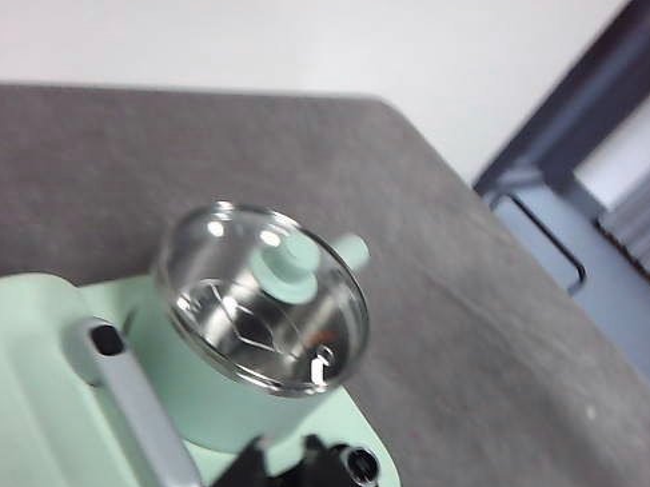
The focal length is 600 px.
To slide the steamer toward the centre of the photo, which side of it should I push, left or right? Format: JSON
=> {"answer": "left"}
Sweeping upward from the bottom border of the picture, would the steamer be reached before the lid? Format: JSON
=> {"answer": "yes"}
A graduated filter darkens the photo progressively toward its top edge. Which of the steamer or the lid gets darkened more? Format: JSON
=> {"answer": "the lid"}
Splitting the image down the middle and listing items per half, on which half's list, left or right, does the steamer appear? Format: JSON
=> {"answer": "left"}
